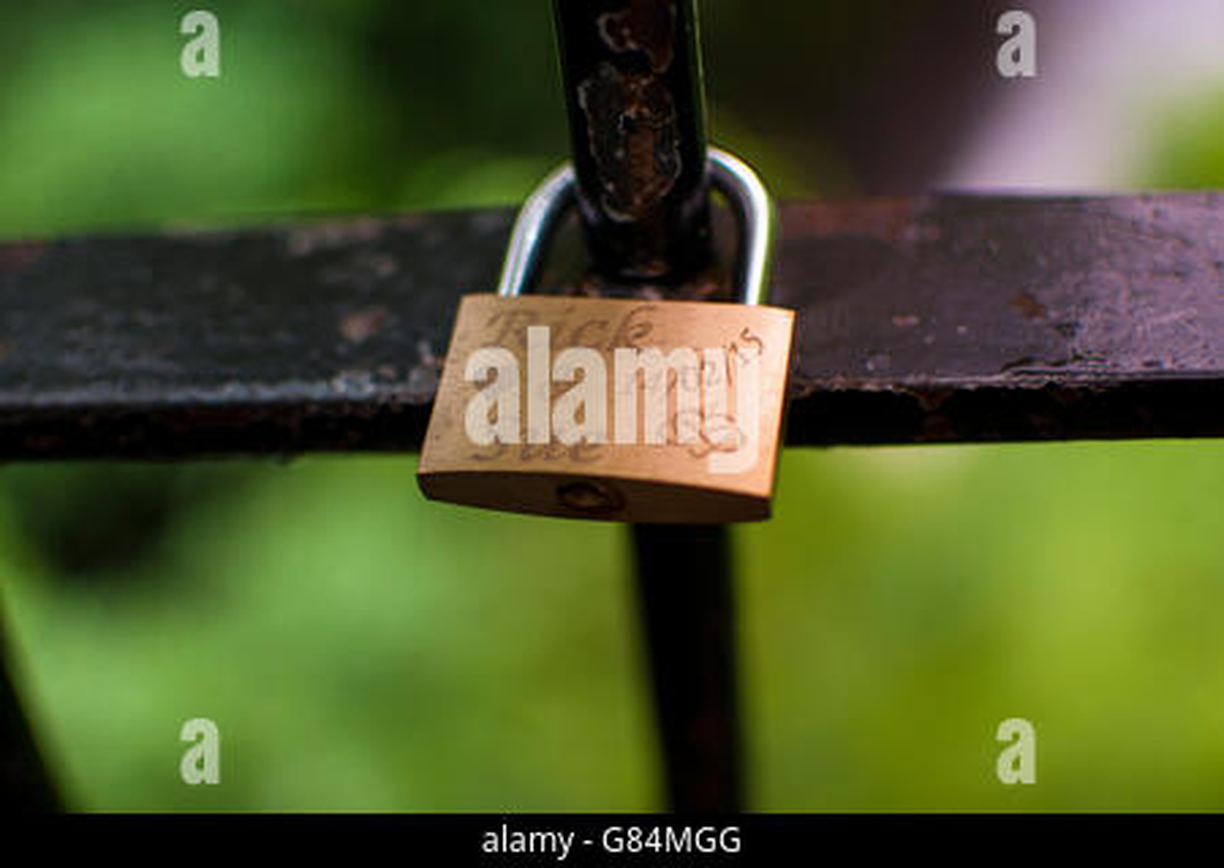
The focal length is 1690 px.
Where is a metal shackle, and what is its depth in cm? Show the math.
Location: (722, 178)
Endpoints: (512, 232), (776, 219)
Size in the image = √((776 − 512)² + (232 − 219)²) = 264 px
True size ≈ 3.1 cm
Depth = focal length × true size ÷ size in the image = 1690 × 3.1 ÷ 264 = 19.8 cm
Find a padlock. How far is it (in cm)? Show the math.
Location: (616, 387)
Endpoints: (425, 436), (790, 341)
Size in the image = √((790 − 425)² + (436 − 341)²) = 377 px
True size ≈ 4.0 cm
Depth = focal length × true size ÷ size in the image = 1690 × 4.0 ÷ 377 = 17.9 cm
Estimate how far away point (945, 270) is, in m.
0.197
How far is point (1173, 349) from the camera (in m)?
0.182
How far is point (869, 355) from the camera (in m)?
0.186
